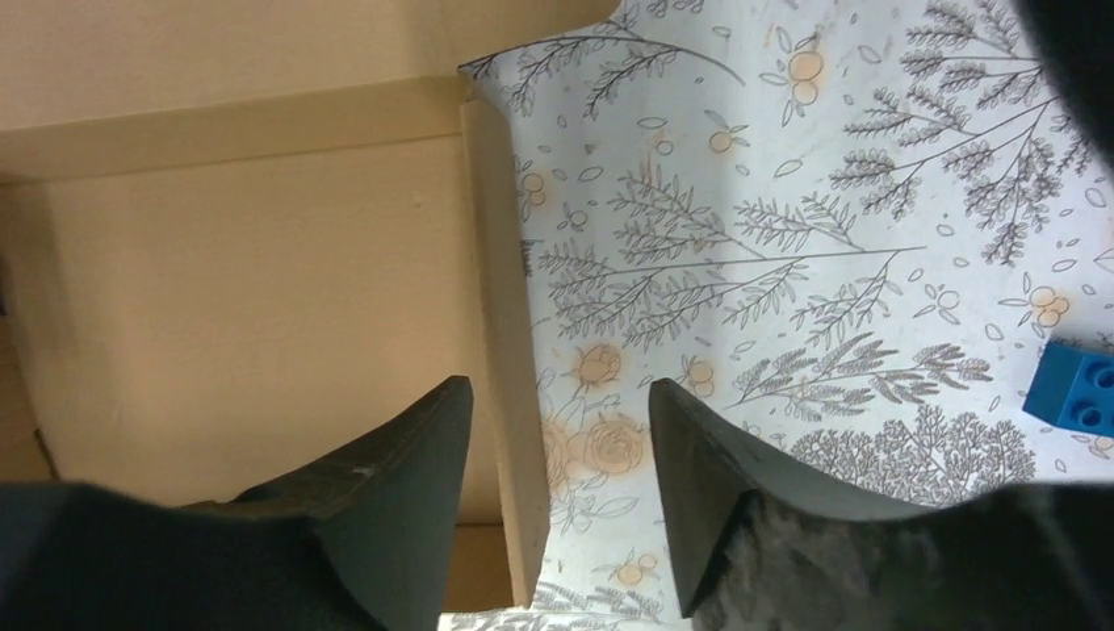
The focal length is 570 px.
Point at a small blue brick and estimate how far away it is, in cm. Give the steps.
Pixel: (1069, 400)
Opposite edges: (1066, 427), (1085, 351)
Size in the image = √((1085 − 1066)² + (427 − 351)²) = 78 px
Real size ≈ 3.1 cm
Distance = focal length × real size / size in the image = 570 × 3.1 / 78 = 22.7 cm
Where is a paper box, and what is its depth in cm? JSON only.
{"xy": [260, 253], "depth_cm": 25.4}
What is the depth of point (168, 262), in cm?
25.9
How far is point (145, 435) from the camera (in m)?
0.279
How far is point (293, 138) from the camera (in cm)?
22.3
